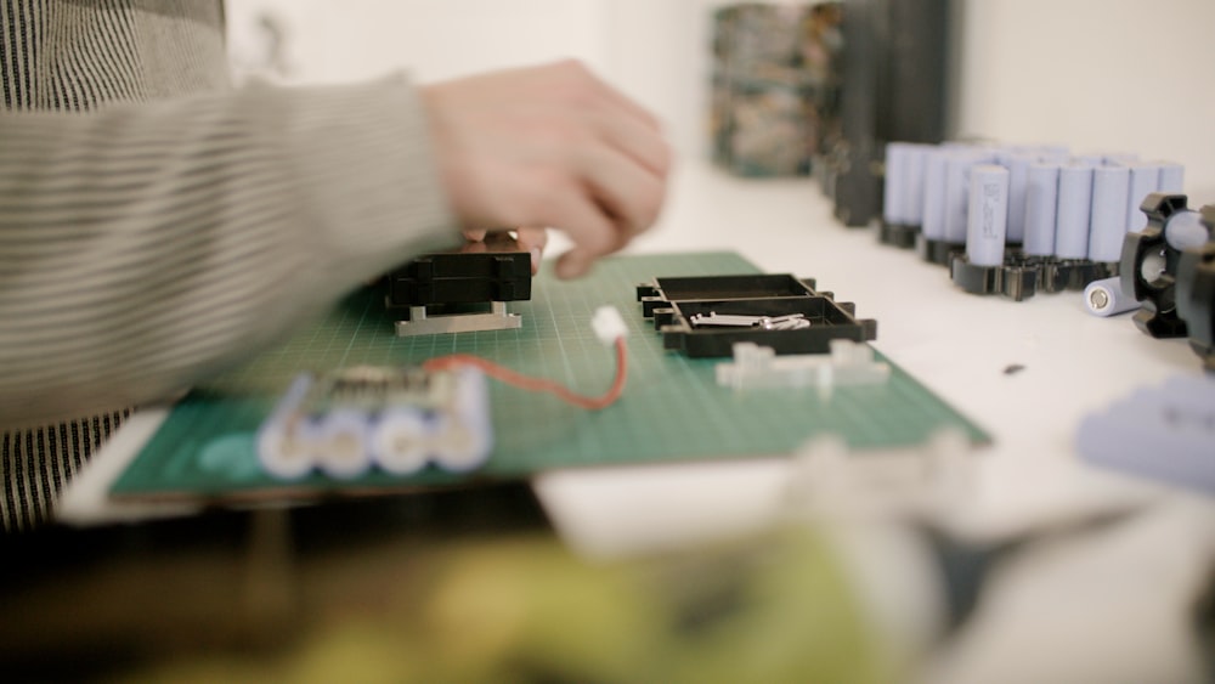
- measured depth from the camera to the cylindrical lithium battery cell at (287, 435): 19.1 inches
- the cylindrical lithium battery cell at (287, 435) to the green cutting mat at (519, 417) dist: 3.6 inches
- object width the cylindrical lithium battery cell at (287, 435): 0.7 inches
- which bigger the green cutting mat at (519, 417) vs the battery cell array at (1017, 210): the green cutting mat
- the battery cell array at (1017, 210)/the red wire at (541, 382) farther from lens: the battery cell array
